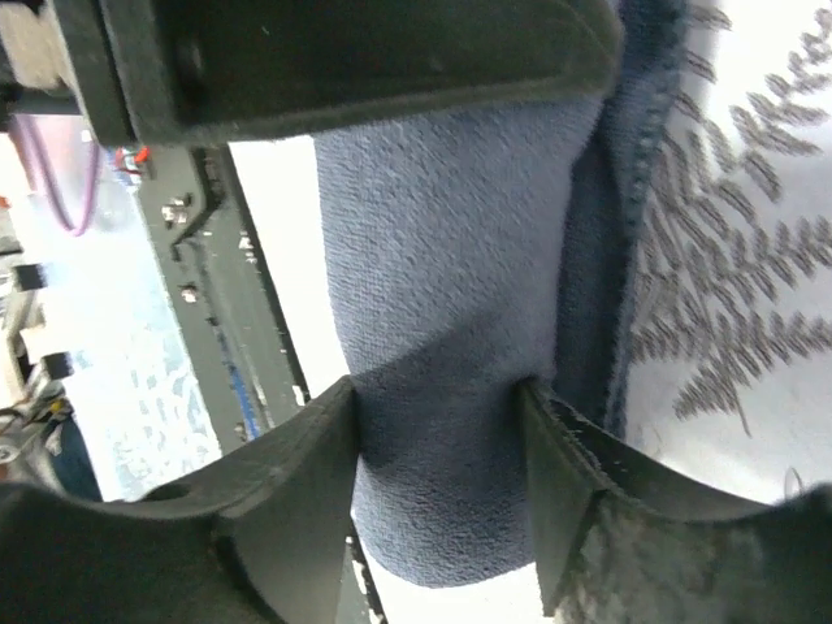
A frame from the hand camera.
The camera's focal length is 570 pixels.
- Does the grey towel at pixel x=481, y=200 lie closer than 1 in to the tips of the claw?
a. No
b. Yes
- a.
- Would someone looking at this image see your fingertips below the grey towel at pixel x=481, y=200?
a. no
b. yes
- b.
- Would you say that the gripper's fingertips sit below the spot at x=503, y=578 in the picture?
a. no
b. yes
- a.
